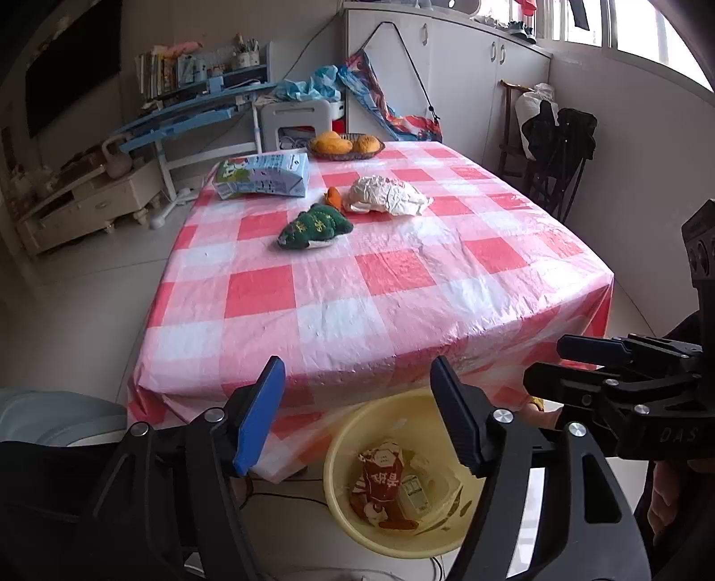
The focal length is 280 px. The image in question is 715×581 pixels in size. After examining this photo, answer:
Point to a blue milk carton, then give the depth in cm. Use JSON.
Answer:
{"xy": [264, 177], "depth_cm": 31.0}

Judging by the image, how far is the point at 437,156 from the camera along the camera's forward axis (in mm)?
482

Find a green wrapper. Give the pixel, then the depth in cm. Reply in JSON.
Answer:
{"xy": [315, 226], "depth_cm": 24.2}

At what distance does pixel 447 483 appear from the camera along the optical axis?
36.7 centimetres

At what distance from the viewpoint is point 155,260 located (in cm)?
94.6

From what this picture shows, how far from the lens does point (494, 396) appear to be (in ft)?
1.294

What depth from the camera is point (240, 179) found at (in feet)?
1.014

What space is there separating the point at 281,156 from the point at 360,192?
11.2 cm

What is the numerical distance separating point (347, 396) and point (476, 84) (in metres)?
1.558

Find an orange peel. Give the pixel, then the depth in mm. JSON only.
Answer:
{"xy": [333, 197], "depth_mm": 307}

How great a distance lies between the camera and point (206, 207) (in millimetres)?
324

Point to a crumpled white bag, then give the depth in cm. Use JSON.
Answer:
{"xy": [387, 197], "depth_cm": 28.8}

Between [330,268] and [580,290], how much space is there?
25.1cm

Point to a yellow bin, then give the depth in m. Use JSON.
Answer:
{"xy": [349, 492], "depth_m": 0.402}

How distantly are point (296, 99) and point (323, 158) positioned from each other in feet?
2.828

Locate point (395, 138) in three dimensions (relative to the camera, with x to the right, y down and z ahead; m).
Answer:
(0.196, -0.745, 1.193)

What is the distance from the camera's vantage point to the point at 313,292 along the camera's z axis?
0.211 m

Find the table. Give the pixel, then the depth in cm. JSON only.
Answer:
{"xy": [380, 291], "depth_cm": 21.3}

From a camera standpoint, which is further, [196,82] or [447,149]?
[196,82]

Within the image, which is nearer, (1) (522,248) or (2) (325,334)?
(2) (325,334)

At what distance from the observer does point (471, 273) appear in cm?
22.9

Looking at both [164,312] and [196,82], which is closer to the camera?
[164,312]

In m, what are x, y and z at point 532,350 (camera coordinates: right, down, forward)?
(0.239, 0.081, 0.309)
